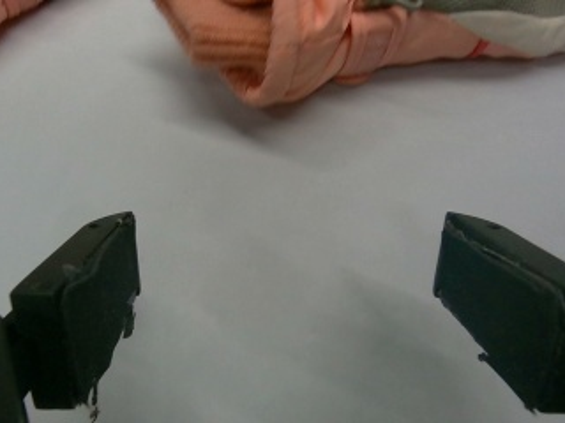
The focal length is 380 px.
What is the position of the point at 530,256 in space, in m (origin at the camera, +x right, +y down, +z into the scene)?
(0.047, 0.009, 0.076)

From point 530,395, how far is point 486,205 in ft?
0.29

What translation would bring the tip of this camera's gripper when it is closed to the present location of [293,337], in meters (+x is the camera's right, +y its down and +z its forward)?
(0.003, 0.031, 0.007)

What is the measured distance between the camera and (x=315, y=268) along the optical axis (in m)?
0.13

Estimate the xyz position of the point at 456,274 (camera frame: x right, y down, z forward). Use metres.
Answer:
(0.040, 0.014, 0.091)

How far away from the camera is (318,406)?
0.368 ft

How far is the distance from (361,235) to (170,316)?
0.07 m

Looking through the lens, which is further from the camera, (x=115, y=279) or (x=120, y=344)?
(x=120, y=344)

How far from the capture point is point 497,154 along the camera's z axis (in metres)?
0.16

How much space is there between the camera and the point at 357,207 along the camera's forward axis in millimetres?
144

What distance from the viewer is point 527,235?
14.0 centimetres

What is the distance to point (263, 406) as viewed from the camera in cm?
11.3

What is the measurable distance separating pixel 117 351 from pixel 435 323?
101mm

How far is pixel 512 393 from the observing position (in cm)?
11.1

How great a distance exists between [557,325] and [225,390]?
0.09 meters

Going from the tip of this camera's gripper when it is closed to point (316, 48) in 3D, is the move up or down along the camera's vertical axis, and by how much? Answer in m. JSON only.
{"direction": "up", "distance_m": 0.067}

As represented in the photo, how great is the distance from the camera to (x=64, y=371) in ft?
0.21

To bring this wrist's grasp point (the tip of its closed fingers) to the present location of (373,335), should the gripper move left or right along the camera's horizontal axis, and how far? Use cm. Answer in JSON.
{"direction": "right", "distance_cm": 2.8}

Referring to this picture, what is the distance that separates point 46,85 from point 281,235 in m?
0.13

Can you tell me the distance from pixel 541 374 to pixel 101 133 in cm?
16.2

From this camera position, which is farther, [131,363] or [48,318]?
[131,363]

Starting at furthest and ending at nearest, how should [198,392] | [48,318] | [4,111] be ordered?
[4,111], [198,392], [48,318]

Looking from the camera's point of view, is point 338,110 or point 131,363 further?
point 338,110

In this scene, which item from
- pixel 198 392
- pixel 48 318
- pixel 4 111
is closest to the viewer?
pixel 48 318

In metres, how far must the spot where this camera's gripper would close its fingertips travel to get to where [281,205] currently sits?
0.03

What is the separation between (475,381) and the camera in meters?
0.12

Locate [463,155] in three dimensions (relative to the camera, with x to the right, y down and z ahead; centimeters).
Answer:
(7.1, -2.2, 15.6)
